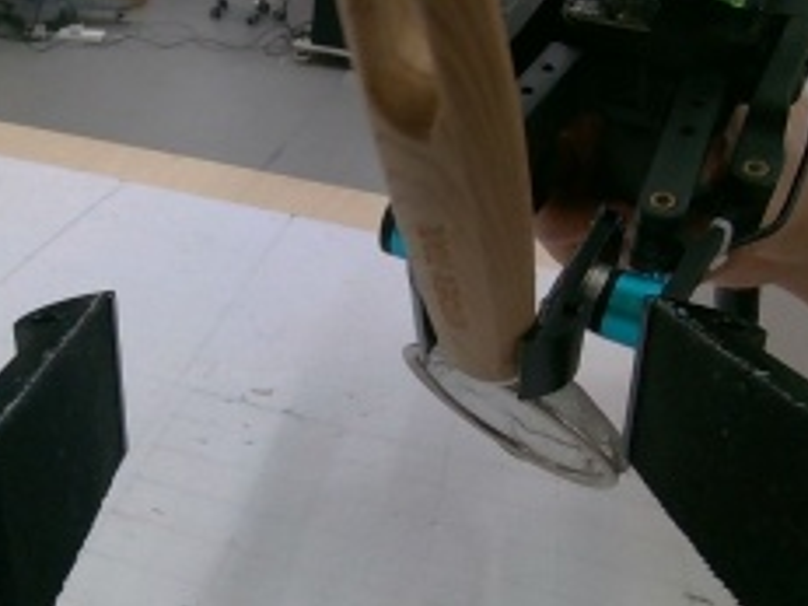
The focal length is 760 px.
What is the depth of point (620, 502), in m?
0.318
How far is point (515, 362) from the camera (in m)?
0.156
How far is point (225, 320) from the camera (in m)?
0.404
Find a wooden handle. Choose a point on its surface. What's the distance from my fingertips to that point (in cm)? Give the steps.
Where the fingertips would meet: pixel (370, 347), depth ≈ 11.2 cm
Wooden handle: pixel (445, 155), depth ≈ 10.0 cm
Forward = object depth − fingertip depth = 10.0 − 11.2 = -1.2 cm
Right of the fingertips ≈ 0.9 cm
Down from the fingertips ≈ -2.6 cm
Total distance = √(forward² + right² + down²) = √((-1.2)² + 0.9² + (-2.6)²) = 3.0 cm
